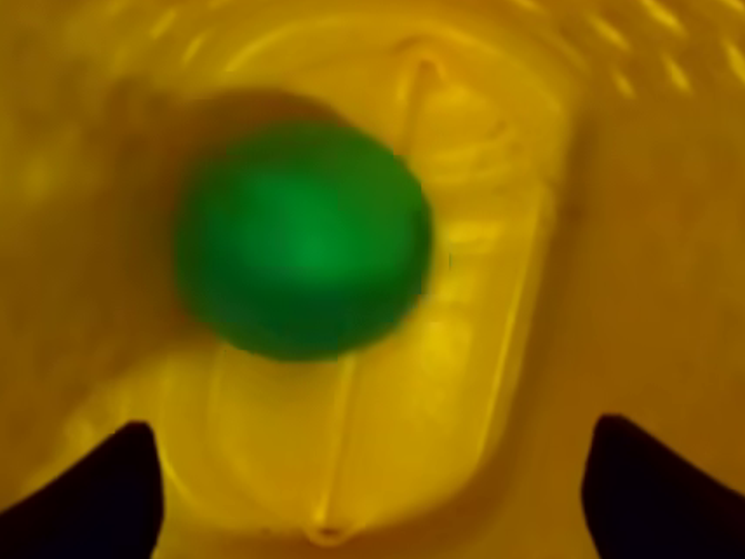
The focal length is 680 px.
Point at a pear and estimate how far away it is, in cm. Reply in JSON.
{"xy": [303, 241], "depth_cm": 15.2}
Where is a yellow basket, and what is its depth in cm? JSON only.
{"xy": [721, 249], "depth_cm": 15.8}
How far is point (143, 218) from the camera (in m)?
0.18
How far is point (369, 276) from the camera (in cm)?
15.9
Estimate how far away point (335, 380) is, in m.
0.22
